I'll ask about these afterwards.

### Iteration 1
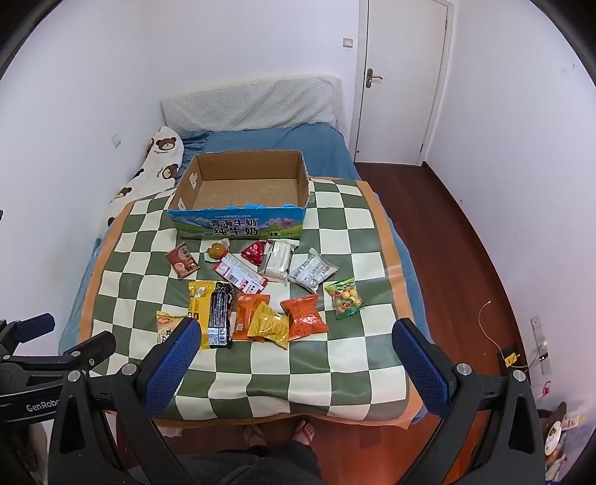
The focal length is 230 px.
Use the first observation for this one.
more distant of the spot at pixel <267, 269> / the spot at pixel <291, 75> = spot at pixel <291, 75>
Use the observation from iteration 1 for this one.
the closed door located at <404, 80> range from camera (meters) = 1.43

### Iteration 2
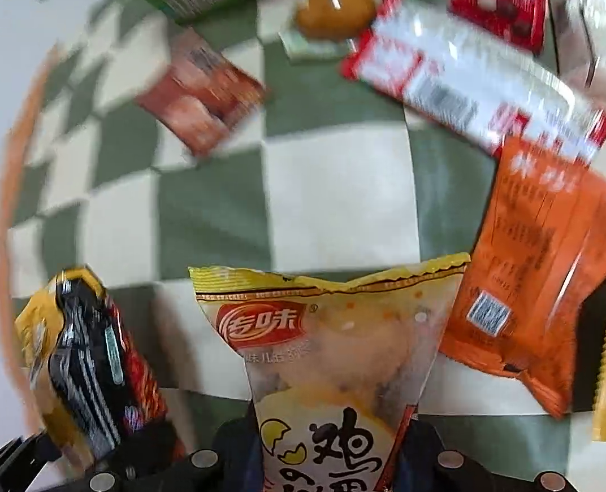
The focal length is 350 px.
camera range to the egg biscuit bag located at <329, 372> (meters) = 0.08
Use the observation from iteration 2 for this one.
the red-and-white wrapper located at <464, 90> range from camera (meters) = 0.12
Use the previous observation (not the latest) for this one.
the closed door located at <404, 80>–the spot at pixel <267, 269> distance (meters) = 2.07

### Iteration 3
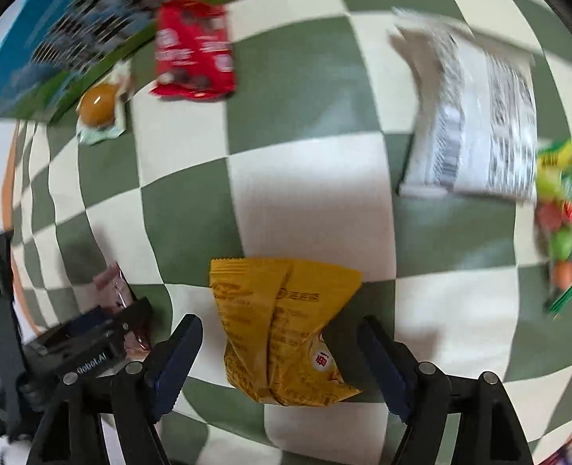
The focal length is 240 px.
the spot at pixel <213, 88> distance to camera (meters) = 0.11
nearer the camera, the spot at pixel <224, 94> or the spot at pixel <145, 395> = spot at pixel <145, 395>
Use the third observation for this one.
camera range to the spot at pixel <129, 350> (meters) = 0.16
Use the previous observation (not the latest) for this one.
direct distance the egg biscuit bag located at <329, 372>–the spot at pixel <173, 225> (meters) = 0.12
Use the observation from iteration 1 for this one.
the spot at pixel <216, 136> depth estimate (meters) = 1.62
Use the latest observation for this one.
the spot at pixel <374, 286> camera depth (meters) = 0.11
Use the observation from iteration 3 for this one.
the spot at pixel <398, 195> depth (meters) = 0.10
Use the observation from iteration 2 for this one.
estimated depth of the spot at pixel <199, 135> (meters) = 0.17
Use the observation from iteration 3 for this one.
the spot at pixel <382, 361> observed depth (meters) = 0.08
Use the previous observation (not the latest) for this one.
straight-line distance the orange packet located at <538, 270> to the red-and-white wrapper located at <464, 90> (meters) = 0.08
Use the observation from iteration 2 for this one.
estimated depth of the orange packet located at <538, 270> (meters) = 0.11
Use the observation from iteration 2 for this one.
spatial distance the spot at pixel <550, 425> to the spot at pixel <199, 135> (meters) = 0.21
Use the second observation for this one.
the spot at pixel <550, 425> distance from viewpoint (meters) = 0.10
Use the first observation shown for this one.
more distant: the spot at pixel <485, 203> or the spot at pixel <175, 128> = spot at pixel <175, 128>
